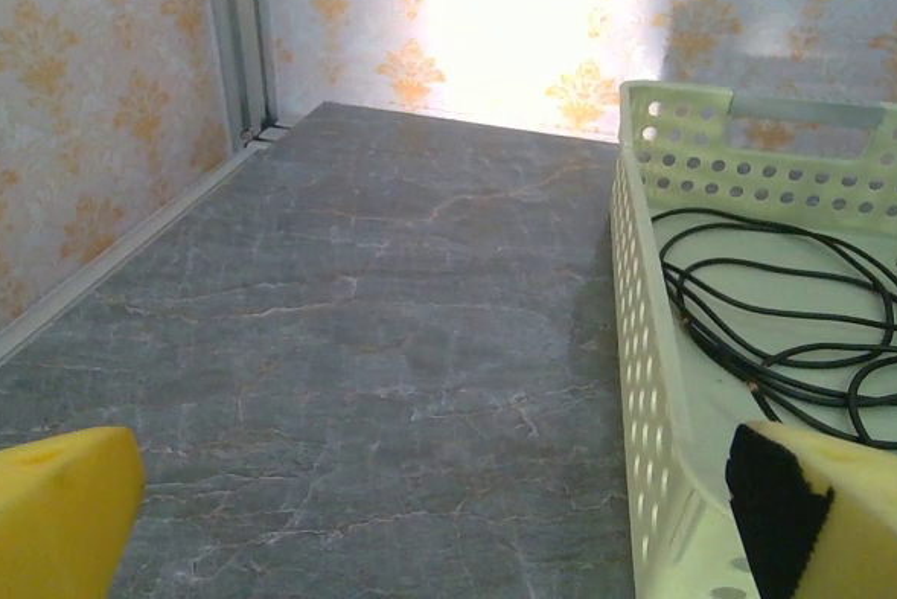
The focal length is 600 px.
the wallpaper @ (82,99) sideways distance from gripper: left: 22.1 cm
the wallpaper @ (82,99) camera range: 37.7 cm
